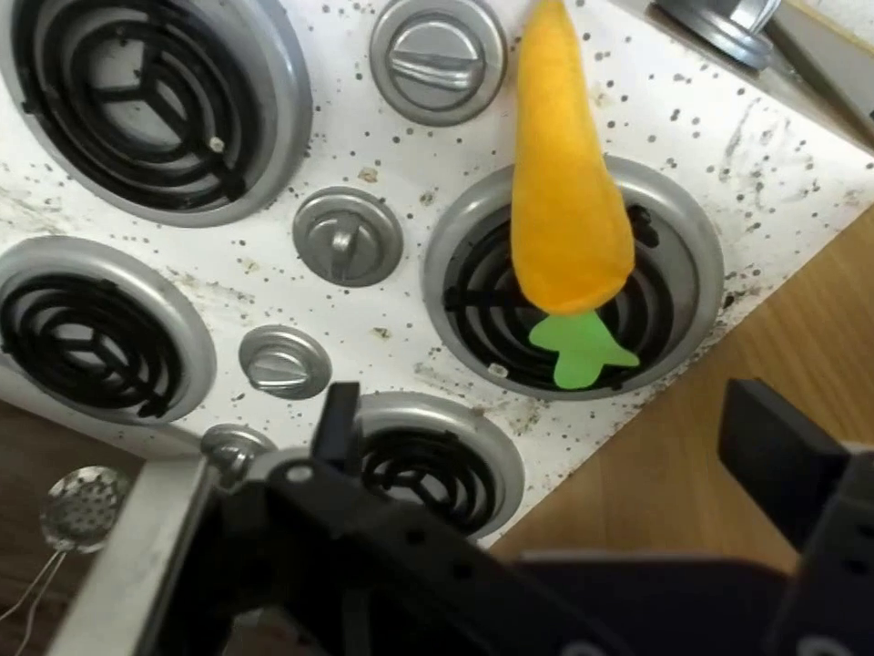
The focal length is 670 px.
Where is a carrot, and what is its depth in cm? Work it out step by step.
Pixel: (568, 200)
Opposite edges: (512, 197), (620, 191)
Span in the image = √((620 - 512)² + (197 - 191)²) = 108 px
Actual span ≈ 3.9 cm
Distance from the camera = focal length × actual span / span in the image = 670 × 3.9 / 108 = 24.2 cm
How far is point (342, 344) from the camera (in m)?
0.355
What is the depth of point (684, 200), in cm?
26.6
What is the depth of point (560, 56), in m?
0.233
